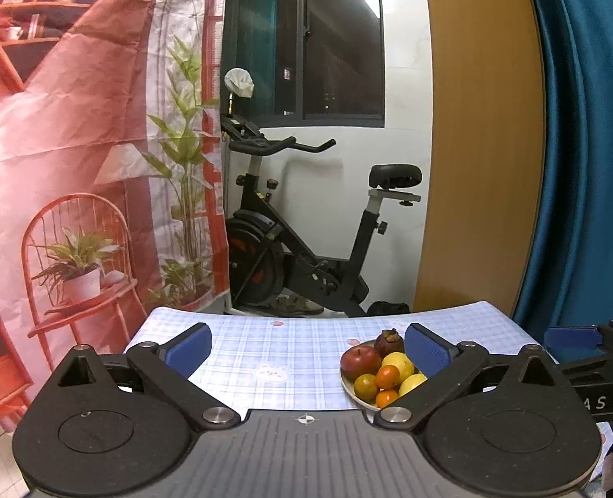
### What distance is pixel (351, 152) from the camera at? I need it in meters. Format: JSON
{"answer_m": 1.394}

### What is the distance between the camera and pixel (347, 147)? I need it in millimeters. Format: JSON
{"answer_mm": 1393}

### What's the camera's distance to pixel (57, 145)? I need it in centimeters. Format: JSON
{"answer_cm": 59.1}

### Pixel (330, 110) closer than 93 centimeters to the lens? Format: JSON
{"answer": false}

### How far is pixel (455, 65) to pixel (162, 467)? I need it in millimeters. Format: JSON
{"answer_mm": 853}

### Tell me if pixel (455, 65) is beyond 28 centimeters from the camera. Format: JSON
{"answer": true}

